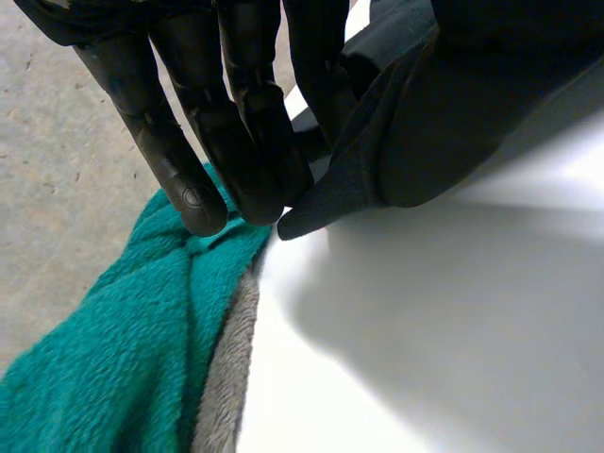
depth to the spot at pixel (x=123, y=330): 15.9 centimetres.
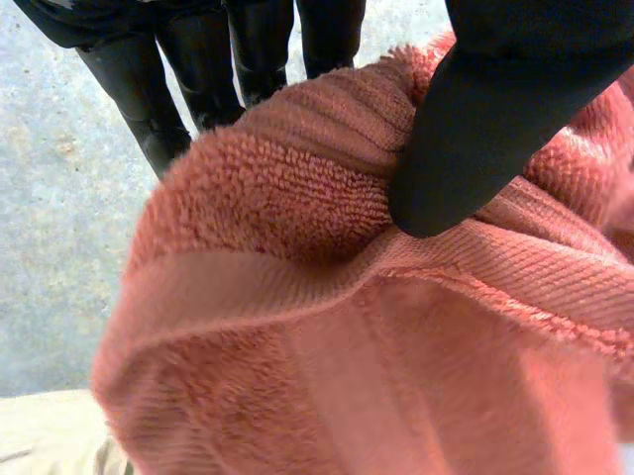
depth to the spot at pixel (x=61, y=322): 58.3 centimetres.
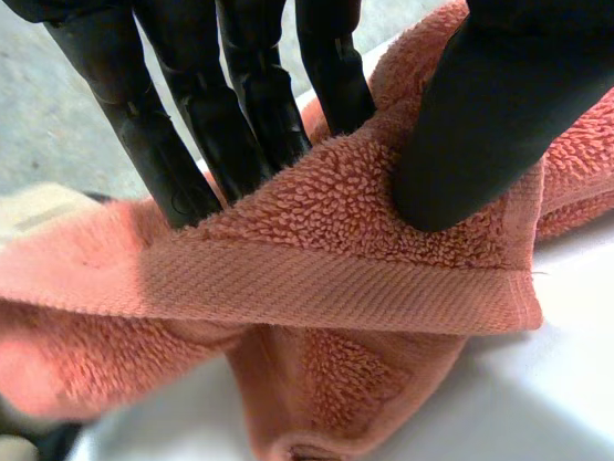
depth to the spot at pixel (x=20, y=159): 51.1 centimetres.
